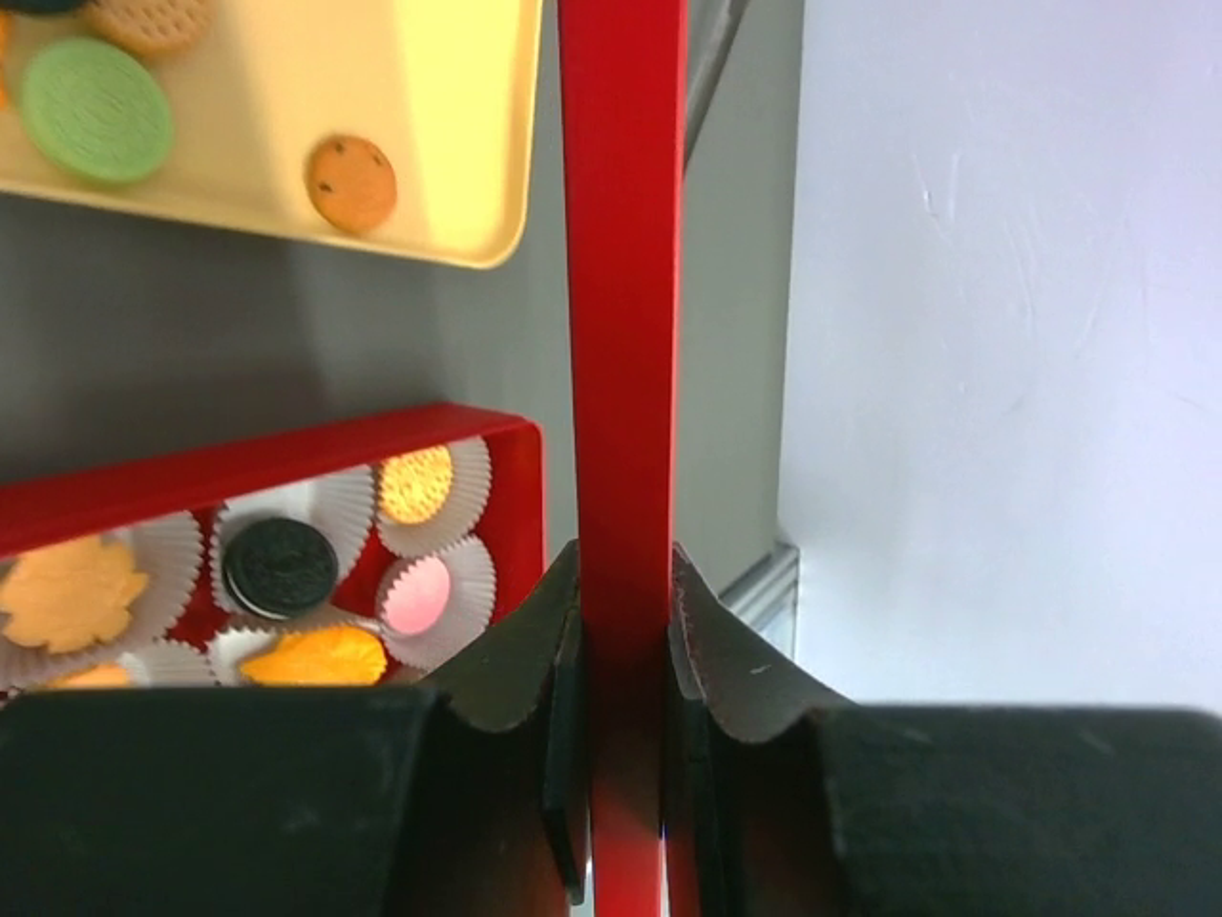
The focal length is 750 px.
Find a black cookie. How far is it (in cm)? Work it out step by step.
Pixel: (277, 564)
Opposite edges: (222, 569), (337, 569)
Apparent size = 337 - 222 = 115 px
Actual size ≈ 4.9 cm
Distance from the camera = focal length × actual size / apparent size = 750 × 4.9 / 115 = 32.0 cm
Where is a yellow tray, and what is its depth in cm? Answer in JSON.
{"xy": [430, 77], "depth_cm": 36.1}
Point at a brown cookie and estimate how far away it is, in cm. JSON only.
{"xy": [350, 172], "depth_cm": 32.9}
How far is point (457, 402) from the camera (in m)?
0.418
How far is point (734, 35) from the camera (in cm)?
57.9
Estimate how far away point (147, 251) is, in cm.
27.6
